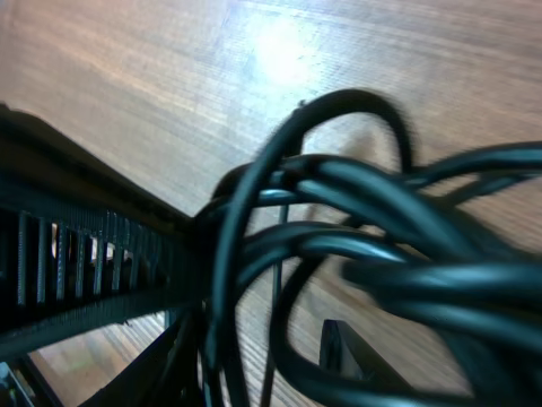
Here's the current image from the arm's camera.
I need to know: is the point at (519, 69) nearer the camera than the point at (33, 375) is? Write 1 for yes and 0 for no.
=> 1
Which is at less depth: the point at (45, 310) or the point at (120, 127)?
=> point at (45, 310)
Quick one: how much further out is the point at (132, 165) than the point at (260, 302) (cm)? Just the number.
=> 7.6
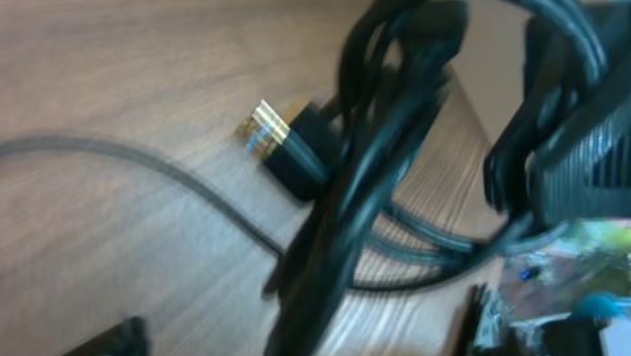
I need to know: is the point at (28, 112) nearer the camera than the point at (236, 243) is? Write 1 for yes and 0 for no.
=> 1
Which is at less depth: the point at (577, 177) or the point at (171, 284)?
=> point at (577, 177)
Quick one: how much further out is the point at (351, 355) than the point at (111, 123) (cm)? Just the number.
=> 9.1
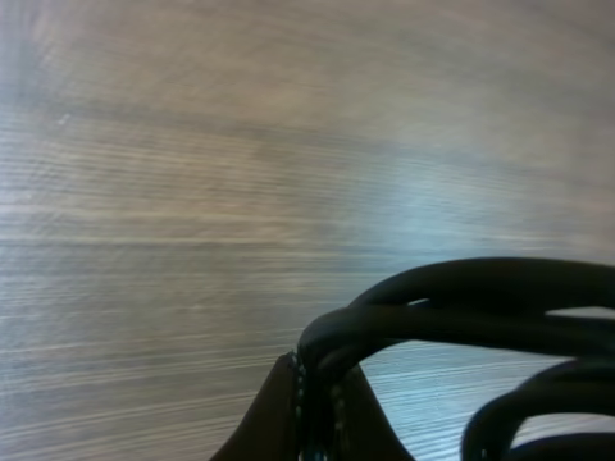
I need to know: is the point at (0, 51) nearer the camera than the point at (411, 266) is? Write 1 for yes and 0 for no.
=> 1
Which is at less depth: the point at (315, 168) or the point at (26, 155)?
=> point at (26, 155)
